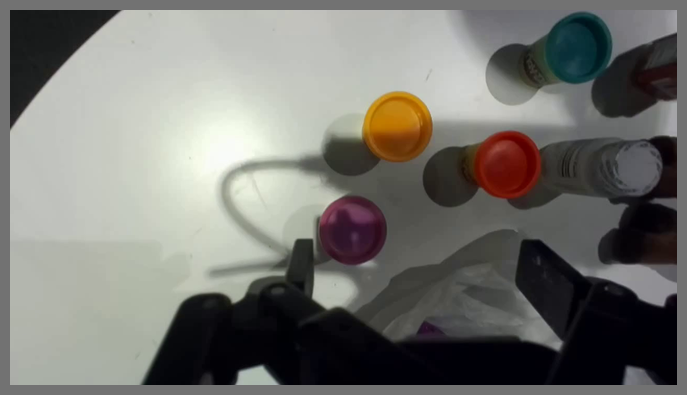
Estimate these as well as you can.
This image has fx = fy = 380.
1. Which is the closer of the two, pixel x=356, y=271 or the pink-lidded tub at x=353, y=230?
pink-lidded tub at x=353, y=230
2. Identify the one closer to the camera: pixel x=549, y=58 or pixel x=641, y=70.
pixel x=549, y=58
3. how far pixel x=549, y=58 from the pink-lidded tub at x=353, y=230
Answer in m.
0.198
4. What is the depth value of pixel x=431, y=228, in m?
0.348
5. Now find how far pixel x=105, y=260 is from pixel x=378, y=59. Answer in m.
0.284
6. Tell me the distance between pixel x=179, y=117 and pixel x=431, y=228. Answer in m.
0.237
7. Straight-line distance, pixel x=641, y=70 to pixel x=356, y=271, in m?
0.314
